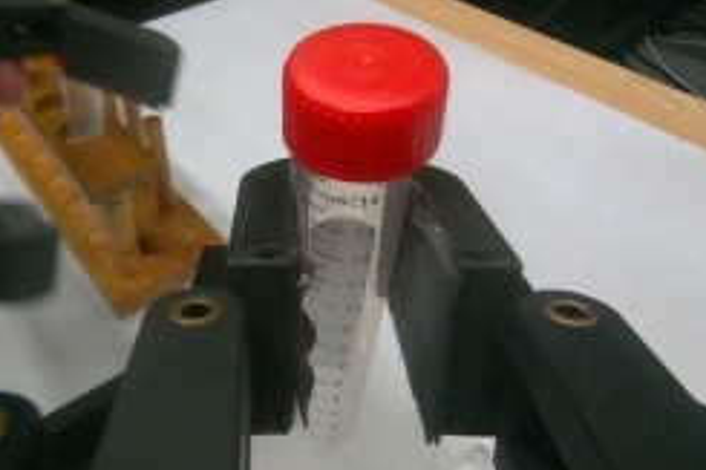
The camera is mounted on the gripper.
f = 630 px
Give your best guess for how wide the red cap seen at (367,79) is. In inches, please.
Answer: 0.8
